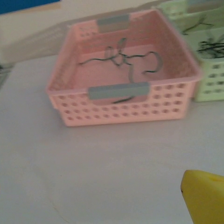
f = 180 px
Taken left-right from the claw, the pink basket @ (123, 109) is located 5.2 centimetres to the right.
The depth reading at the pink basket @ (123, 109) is 27.0 centimetres.
